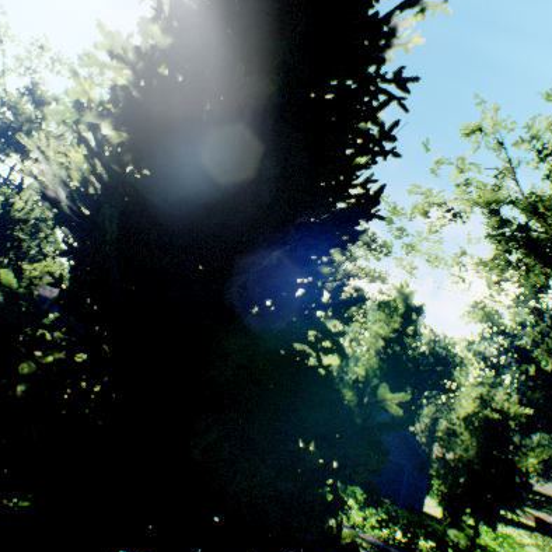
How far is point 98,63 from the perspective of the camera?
609 cm

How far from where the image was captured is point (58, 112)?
18.3ft

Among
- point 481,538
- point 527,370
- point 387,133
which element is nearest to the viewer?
point 387,133

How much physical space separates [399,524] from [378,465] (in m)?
19.0

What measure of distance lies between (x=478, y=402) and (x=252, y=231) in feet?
56.0

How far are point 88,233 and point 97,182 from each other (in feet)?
3.44

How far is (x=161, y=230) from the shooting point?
513cm

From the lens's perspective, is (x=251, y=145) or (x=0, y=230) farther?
(x=0, y=230)

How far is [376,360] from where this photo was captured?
63417mm

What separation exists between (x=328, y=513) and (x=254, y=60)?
18.9ft

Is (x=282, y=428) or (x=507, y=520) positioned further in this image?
(x=507, y=520)

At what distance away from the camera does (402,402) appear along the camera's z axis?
2547 inches

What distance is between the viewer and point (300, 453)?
15.2ft

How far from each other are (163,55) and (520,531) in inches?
1927

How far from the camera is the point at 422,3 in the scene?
7.42 metres

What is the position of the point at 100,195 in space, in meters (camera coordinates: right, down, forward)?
(-2.30, -1.06, 5.63)

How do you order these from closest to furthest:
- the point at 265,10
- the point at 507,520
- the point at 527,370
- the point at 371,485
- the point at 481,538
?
1. the point at 371,485
2. the point at 265,10
3. the point at 481,538
4. the point at 507,520
5. the point at 527,370

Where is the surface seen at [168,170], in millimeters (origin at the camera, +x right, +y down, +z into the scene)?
(-1191, -1180, 4774)

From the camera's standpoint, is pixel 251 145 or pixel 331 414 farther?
pixel 331 414

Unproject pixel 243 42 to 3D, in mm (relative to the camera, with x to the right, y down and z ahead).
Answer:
(-506, -3590, 6428)

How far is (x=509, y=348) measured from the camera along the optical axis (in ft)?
266

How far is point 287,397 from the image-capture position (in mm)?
4644

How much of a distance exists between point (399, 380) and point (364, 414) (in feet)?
197
